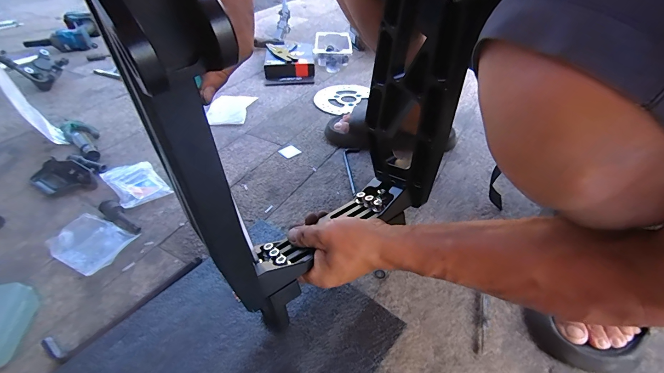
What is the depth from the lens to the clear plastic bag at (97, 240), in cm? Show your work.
Opposite edges: (46, 243), (138, 234)
Real size across the view ~ 13.4 cm
Size in pixels = sqrt((138 - 46)**2 + (243 - 234)**2) = 92 px
Focal length ~ 330 px
Depth = focal length * real size / size in pixels = 330 * 13.4 / 92 = 48.1 cm
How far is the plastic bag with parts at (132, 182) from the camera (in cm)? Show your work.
Opposite edges: (99, 174), (173, 191)
Real size across the view ~ 13.1 cm
Size in pixels = sqrt((173 - 99)**2 + (191 - 174)**2) = 76 px
Depth = focal length * real size / size in pixels = 330 * 13.1 / 76 = 56.9 cm
